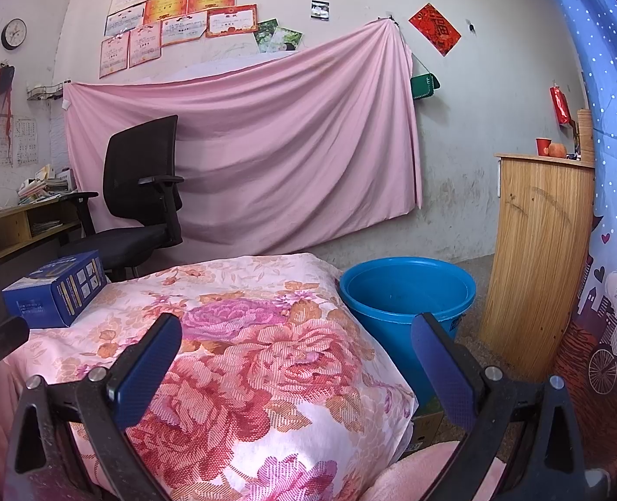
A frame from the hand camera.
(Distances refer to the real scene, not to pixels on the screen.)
Operator: Measure the straight-line distance from the point at 345,334 to the point at 493,211.
Robot: Around 1.86 m.
Operator: What's the depth to the point at 485,63?
Robot: Around 1.25 m.
Operator: How far does the point at 290,126 lie from the point of view of this shot?
Robot: Around 1.18 m.
Operator: closer one? the point at 217,228 / the point at 345,334
Robot: The point at 345,334.
